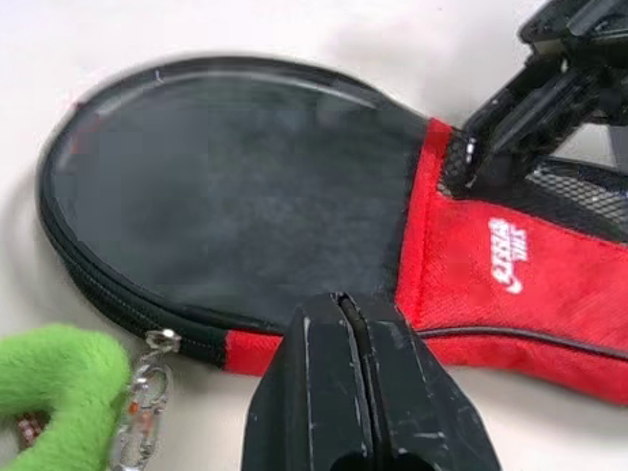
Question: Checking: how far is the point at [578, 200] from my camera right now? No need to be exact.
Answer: 24 cm

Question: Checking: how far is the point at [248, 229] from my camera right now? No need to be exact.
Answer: 20 cm

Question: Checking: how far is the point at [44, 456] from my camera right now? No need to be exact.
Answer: 13 cm

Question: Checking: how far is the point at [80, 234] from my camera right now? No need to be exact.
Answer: 19 cm

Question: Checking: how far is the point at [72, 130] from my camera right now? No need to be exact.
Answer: 22 cm

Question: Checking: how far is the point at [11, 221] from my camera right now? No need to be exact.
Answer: 22 cm

